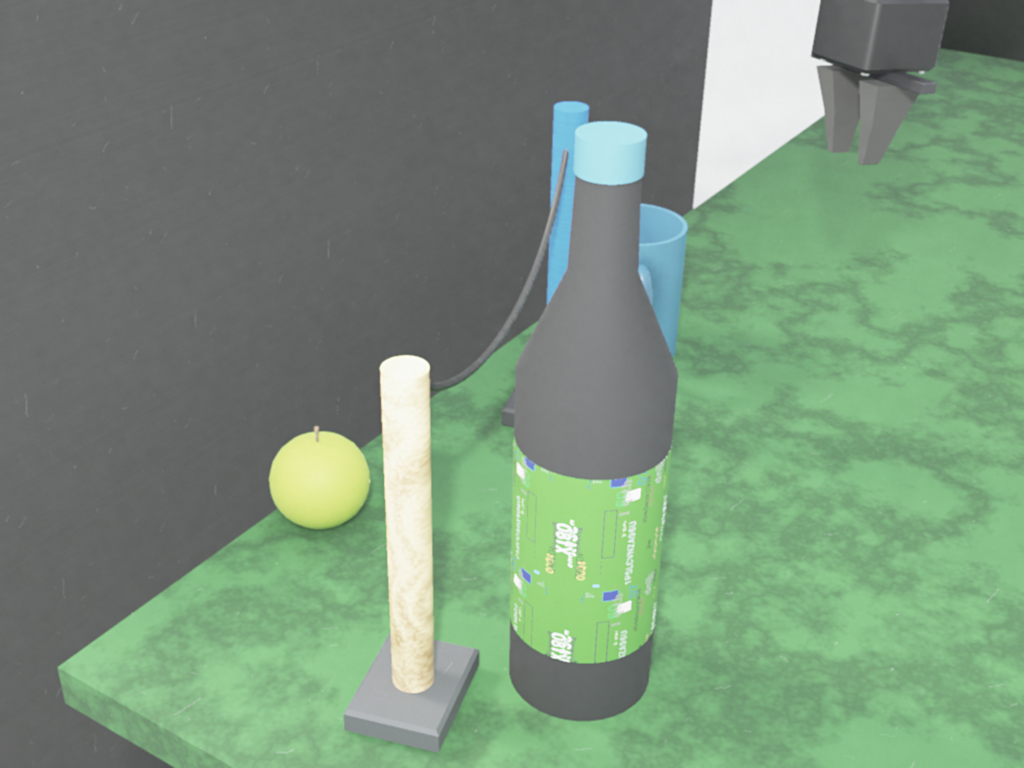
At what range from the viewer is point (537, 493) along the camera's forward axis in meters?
0.593

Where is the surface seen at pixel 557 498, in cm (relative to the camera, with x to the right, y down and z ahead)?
(2.1, 5.3, 58.7)

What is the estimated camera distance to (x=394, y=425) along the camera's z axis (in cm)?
56.7

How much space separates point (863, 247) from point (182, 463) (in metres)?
0.678

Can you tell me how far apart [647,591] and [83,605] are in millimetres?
712

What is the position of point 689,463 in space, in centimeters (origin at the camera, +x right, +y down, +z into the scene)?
(12.1, 5.4, 86.1)

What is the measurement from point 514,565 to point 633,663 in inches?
3.15

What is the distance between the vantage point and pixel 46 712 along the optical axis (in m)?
1.160

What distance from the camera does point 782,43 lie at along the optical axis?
4118mm

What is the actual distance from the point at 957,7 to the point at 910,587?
124.7 centimetres

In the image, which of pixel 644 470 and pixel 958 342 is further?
pixel 958 342

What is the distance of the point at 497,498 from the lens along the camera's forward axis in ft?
2.696

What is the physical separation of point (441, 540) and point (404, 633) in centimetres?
15.7

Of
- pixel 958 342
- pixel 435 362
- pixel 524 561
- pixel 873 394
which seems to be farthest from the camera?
pixel 435 362

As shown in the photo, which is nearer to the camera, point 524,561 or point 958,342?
point 524,561

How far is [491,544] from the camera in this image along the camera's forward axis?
77.9cm

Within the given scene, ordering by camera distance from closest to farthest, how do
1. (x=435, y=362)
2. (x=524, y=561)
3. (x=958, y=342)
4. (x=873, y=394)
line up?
(x=524, y=561), (x=873, y=394), (x=958, y=342), (x=435, y=362)

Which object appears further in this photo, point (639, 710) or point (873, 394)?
point (873, 394)

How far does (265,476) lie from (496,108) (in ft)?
1.716

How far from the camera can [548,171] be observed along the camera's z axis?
65.80 inches

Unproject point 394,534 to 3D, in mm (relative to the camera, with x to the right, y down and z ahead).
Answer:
(-56, 71, 599)

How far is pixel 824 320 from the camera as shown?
3.445ft

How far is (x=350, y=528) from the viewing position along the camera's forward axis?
79.1 centimetres
